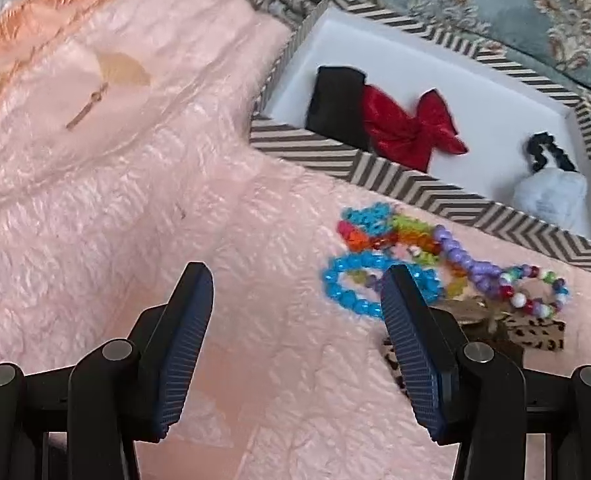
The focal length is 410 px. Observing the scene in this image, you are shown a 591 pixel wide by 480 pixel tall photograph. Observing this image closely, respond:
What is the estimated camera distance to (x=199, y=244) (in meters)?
0.25

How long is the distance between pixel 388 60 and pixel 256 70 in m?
0.15

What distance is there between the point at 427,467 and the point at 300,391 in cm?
8.6

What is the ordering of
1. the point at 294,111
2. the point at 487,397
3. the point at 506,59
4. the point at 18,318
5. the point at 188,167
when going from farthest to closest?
the point at 506,59
the point at 294,111
the point at 188,167
the point at 18,318
the point at 487,397

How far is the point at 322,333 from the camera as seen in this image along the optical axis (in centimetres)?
23.1

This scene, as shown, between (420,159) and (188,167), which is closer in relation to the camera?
(188,167)

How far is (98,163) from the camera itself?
23.8 cm

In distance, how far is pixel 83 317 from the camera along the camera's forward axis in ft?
0.67

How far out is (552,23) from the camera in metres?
0.39

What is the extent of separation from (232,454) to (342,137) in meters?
0.21

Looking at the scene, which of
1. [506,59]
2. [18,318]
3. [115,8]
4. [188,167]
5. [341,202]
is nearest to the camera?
[18,318]

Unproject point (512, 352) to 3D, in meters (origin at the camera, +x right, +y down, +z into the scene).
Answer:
(0.139, 0.077, 0.230)

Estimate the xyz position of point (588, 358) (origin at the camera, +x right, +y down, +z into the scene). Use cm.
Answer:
(22.1, 10.0, 24.4)

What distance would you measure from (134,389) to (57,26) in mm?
422

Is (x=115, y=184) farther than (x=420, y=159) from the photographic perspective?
No

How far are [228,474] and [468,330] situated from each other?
159 millimetres

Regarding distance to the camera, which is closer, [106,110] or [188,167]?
[188,167]

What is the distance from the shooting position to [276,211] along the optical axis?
0.27 metres

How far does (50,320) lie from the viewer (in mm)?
196

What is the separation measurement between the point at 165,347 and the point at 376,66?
0.38 m

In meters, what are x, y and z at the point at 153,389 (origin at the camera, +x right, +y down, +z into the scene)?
(-0.027, 0.030, 0.072)

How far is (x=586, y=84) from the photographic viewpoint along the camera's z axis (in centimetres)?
42.6

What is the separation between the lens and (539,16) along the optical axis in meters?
0.39
